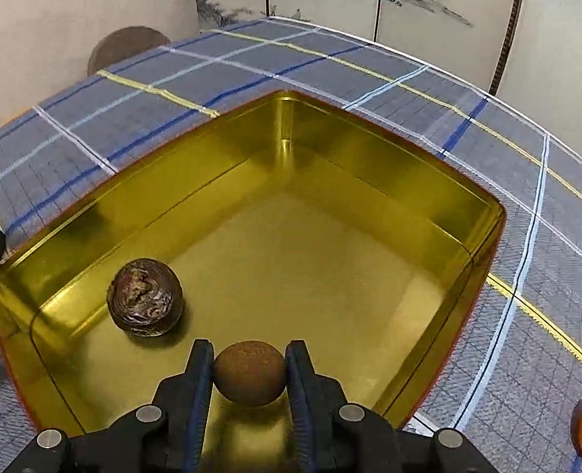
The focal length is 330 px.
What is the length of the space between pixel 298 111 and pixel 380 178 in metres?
0.073

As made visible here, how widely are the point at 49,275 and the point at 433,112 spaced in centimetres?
38.0

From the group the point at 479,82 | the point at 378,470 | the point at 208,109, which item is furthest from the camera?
the point at 479,82

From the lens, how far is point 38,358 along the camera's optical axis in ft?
0.422

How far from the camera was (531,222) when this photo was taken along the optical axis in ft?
0.760

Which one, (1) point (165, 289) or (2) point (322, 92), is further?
(2) point (322, 92)

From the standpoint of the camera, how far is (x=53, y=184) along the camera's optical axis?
0.746 feet

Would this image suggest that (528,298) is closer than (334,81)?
Yes

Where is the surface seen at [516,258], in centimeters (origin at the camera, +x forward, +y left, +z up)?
(20.4, -16.8, -1.2)

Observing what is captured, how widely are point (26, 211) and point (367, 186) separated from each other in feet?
0.882

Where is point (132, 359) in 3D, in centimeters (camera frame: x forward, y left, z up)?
(14.4, 7.8, -6.1)

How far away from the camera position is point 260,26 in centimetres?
51.2

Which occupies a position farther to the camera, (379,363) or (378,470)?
(379,363)

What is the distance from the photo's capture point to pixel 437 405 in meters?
0.140

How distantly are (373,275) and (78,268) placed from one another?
0.171 m

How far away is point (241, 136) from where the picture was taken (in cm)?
21.0

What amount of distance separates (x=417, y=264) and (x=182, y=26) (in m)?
1.782

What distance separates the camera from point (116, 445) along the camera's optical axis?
5.5cm

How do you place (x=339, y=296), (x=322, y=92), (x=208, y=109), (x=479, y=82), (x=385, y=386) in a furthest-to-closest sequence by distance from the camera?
(x=479, y=82) → (x=322, y=92) → (x=208, y=109) → (x=339, y=296) → (x=385, y=386)

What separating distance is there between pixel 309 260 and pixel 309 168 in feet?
0.269

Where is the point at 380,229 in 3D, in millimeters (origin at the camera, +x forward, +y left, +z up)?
(208, -57, 5)

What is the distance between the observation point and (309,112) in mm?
220

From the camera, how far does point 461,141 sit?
11.65 inches
